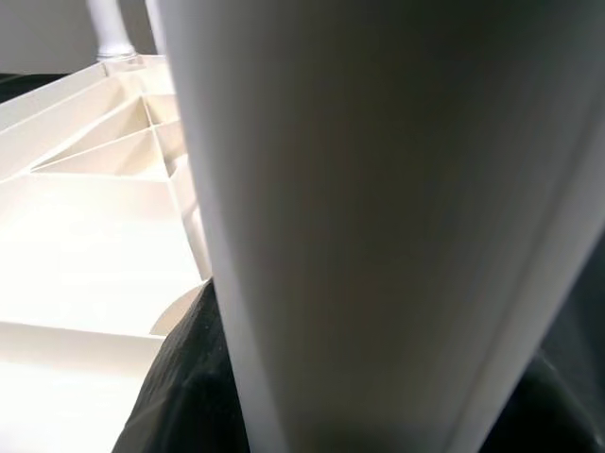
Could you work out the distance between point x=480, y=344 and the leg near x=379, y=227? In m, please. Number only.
0.03

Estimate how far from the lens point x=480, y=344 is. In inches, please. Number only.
2

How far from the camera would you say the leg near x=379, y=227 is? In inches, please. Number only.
2

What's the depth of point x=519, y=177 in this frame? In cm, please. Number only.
5

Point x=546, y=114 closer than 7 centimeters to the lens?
Yes

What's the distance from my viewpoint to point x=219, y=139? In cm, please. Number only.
5

